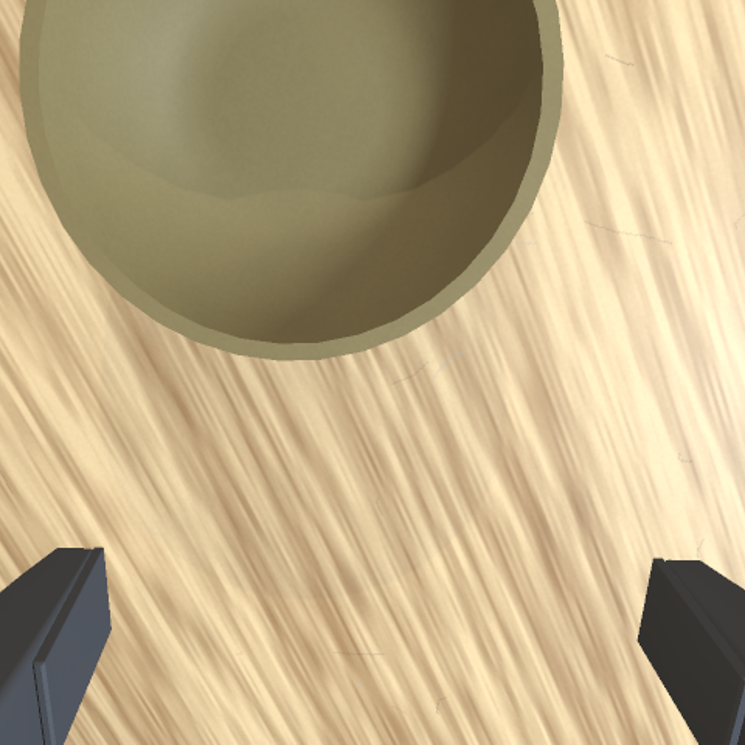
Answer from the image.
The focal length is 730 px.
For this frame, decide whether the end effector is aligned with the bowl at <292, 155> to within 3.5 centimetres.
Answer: no
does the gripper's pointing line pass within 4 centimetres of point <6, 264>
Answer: no
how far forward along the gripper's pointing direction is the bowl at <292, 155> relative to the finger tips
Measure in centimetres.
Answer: 3.4 centimetres
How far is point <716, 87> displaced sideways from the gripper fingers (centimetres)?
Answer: right by 6.2 centimetres
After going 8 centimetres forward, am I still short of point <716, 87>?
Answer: no
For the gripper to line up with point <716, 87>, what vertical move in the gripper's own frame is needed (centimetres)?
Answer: up by 8.3 centimetres
